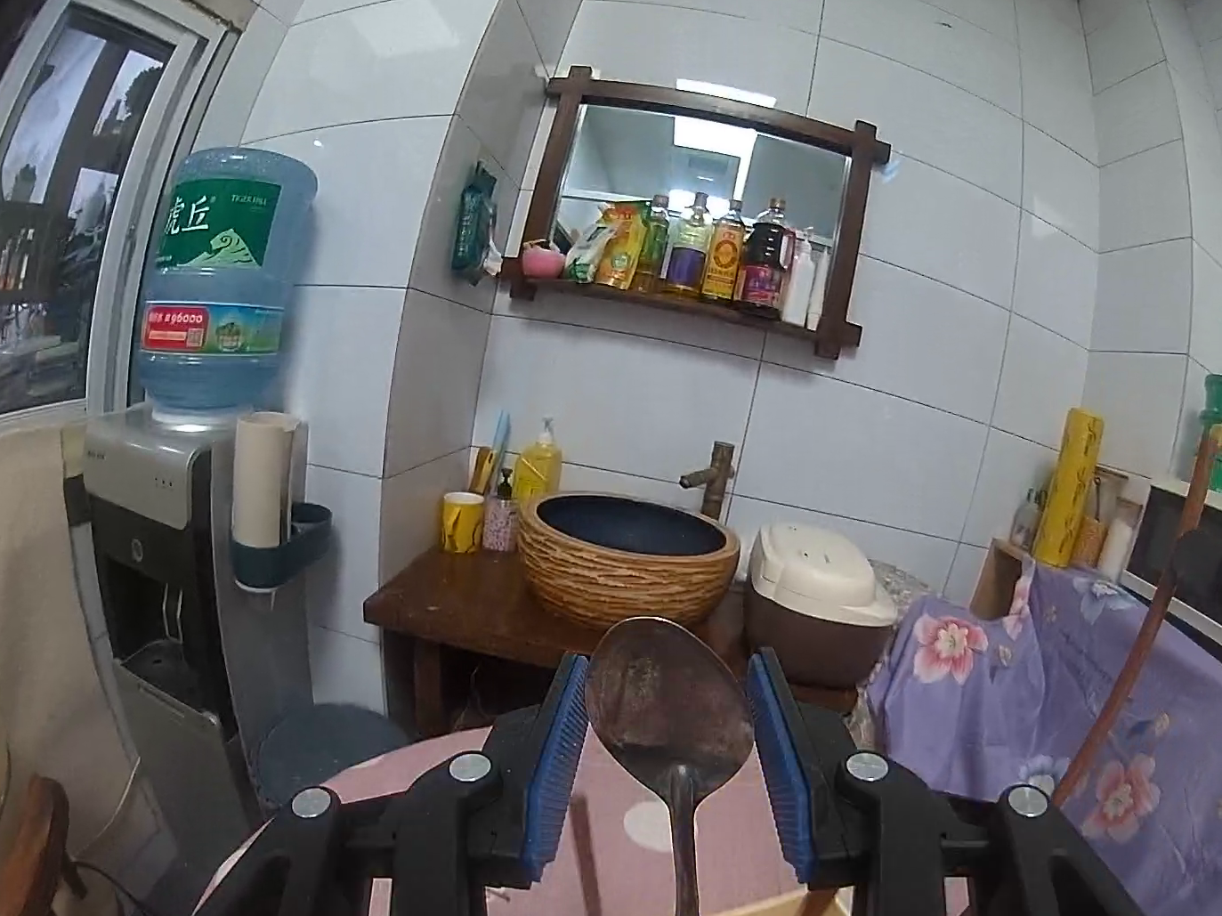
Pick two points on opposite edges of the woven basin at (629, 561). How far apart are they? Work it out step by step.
Real span ≈ 34.7 cm
Edges: (519, 556), (735, 572)
Span in pixels = √((735 - 519)² + (572 - 556)²) = 217 px
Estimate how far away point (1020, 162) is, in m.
0.964
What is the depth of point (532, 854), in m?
0.065
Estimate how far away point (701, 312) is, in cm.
102.3
